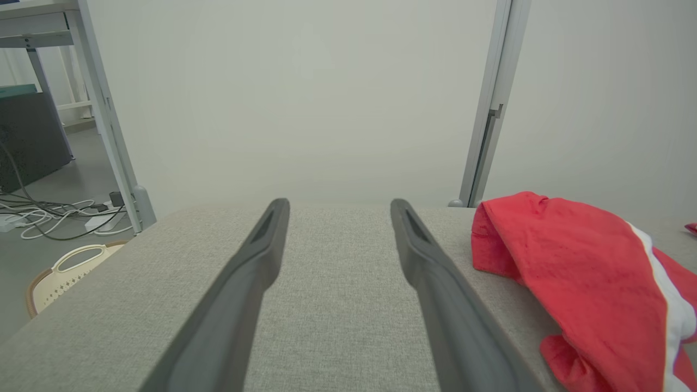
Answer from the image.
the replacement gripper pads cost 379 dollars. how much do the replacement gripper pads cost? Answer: they cost 379 dollars.
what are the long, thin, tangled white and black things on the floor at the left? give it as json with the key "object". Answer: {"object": "cables"}
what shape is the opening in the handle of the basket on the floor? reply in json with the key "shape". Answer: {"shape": "elongated oval"}
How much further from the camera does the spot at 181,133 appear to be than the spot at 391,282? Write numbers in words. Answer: four hundred forty-nine millimetres
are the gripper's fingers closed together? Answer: no, there's a wide gap between them.
